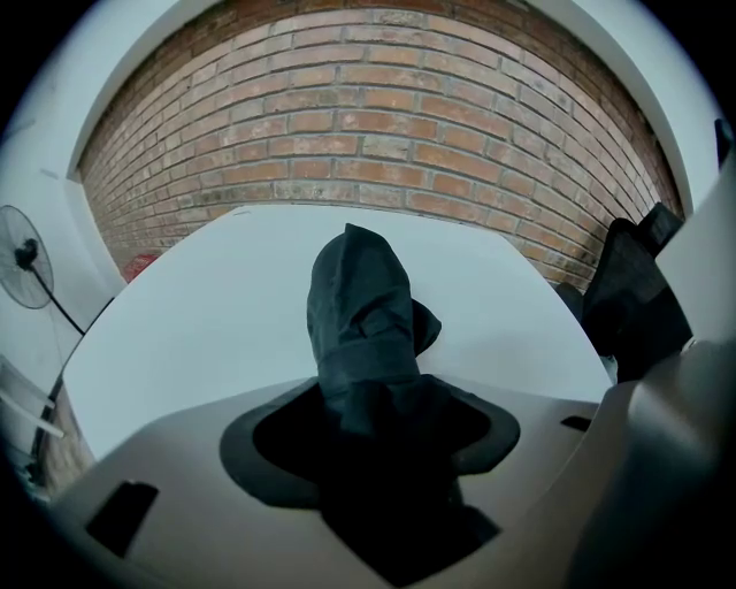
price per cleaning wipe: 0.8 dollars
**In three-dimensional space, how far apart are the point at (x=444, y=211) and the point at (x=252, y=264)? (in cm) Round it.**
45

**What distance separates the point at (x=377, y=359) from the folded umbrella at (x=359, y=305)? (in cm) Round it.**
3

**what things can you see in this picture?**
there's a dark folded fabric item, a white table, a brick wall, a fan on the left, a black chair-like object on the right and part of the gripper.

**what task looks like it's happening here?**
it looks like the gripper is handling a dark piece of folded fabric on a white table.

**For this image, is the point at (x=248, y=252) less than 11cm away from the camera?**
No

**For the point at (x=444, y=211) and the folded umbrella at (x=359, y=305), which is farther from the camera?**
point at (x=444, y=211)

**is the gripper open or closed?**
it's hard to tell, since the dark fabric and shadow hide where the jaws would be.

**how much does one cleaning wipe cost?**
one cleaning wipe costs 0.8 dollars.

